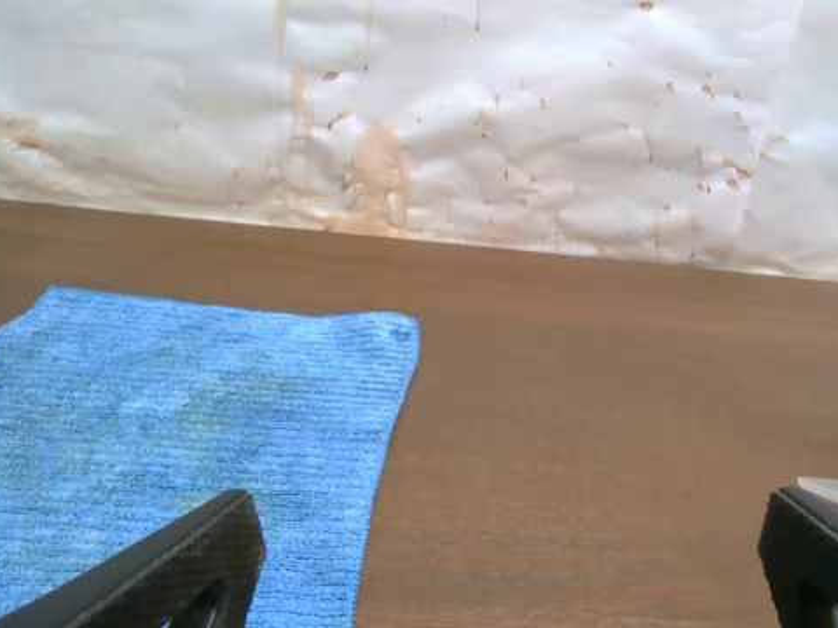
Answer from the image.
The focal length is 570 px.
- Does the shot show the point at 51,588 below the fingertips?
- yes
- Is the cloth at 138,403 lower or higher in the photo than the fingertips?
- higher
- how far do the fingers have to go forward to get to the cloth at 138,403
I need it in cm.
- 20.2 centimetres
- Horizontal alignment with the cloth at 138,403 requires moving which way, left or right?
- left
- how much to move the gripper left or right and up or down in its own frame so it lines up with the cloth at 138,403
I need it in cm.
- 23.7 centimetres left / 13.0 centimetres down
